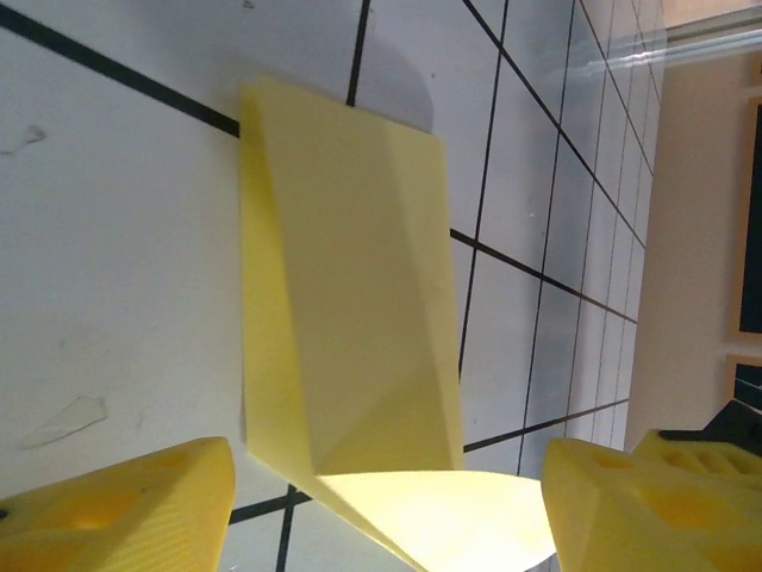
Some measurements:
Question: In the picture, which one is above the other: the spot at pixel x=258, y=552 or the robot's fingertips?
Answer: the robot's fingertips

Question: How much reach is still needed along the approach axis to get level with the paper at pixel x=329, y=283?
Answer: 5.9 cm

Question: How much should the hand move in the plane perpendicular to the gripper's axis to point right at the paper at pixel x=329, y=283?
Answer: 1.7 cm left; 1.1 cm up

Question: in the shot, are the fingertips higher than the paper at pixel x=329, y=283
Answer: no

